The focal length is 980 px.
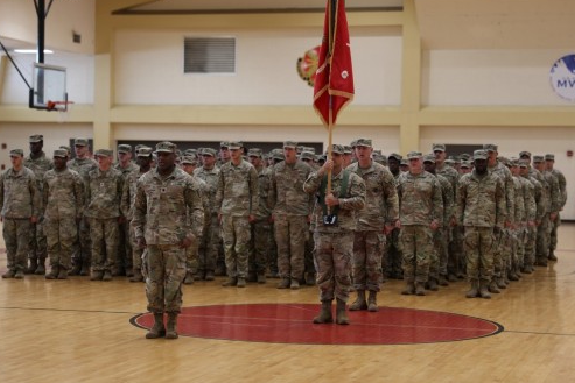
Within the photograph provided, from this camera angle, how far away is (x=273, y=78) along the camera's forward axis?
27.3 m

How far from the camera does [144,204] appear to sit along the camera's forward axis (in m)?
8.77

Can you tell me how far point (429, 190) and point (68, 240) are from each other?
4805 mm

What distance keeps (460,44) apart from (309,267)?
47.5ft

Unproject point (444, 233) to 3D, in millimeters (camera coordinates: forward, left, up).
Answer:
(13467, -2158, -575)

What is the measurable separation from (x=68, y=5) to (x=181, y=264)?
1908 centimetres

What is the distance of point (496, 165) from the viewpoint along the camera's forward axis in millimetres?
12493

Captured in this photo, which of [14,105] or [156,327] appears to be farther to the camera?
[14,105]

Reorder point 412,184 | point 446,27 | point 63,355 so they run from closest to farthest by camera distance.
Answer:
point 63,355, point 412,184, point 446,27

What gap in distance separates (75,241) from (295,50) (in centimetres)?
1487

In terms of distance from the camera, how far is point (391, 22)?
2617 centimetres

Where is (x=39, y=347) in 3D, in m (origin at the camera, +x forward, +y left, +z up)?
(8.16, 2.06, -1.30)

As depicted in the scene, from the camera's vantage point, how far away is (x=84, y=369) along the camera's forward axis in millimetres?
7300

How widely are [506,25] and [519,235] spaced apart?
11902 mm

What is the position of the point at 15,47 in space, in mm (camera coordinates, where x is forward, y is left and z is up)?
(25526, 7084, 3770)

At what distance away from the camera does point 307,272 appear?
1328 cm

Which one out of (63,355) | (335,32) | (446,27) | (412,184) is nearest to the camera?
(63,355)

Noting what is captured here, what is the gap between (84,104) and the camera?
28.3 m

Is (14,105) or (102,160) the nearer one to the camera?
(102,160)

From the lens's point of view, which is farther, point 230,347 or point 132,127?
point 132,127

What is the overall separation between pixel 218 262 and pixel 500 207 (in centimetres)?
433

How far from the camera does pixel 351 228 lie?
9.48 metres

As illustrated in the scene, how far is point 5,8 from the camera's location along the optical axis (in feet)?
75.3
